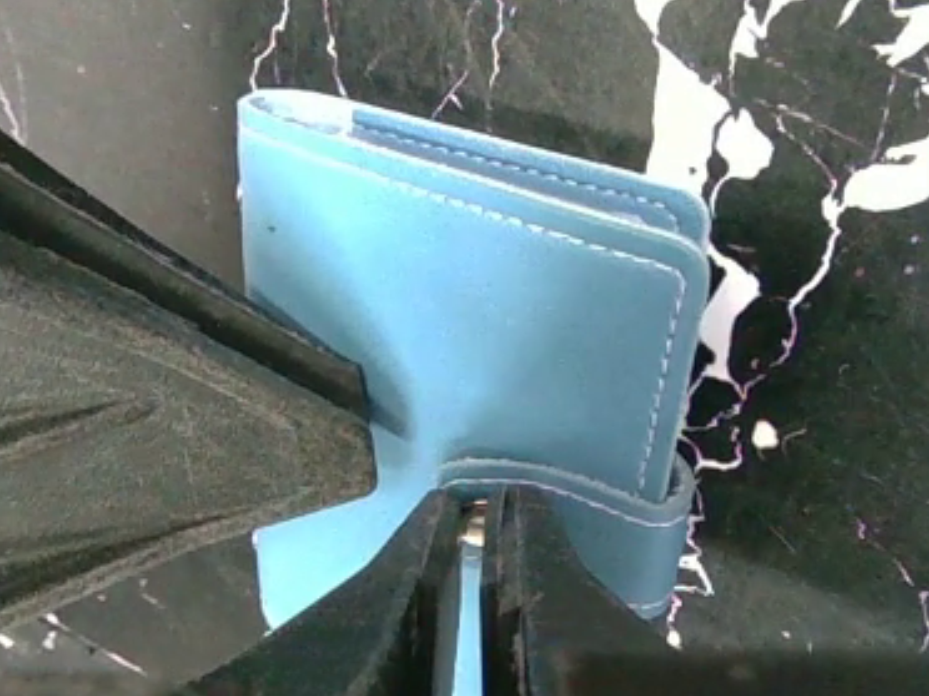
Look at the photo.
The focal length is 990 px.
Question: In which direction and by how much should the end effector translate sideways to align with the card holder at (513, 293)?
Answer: 6mm right

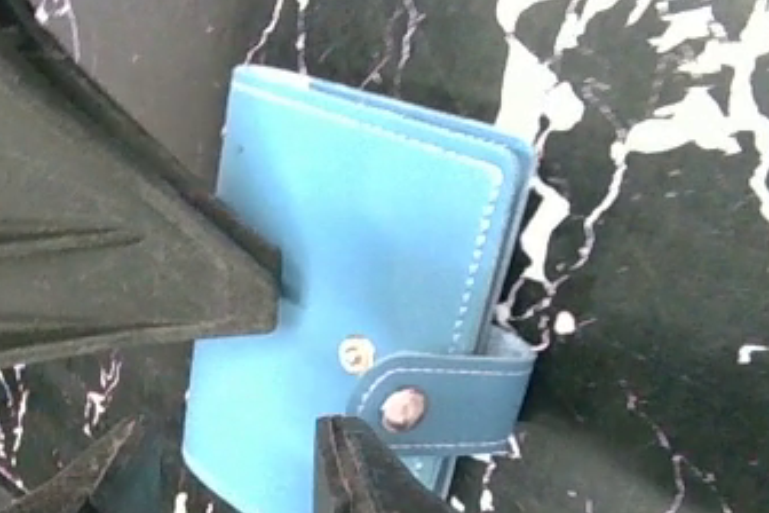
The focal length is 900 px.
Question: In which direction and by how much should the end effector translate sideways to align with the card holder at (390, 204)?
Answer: 31mm right

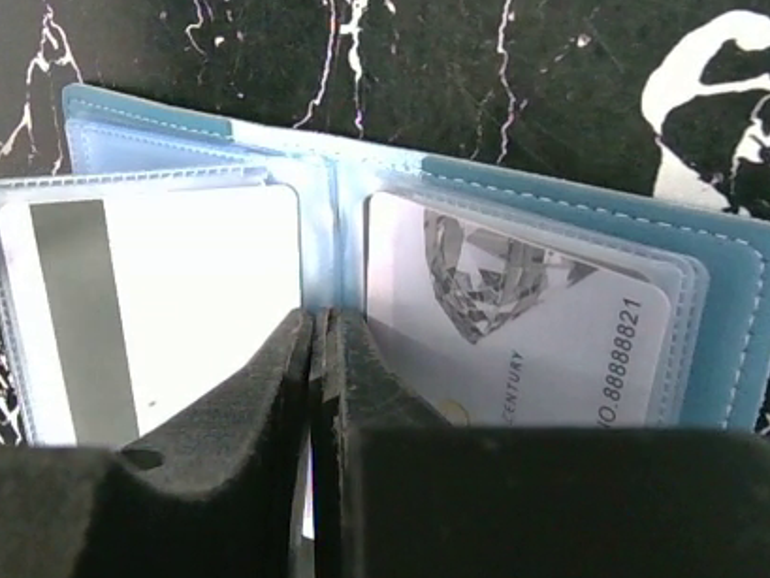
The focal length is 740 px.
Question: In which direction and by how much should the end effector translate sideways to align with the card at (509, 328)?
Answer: 32mm right

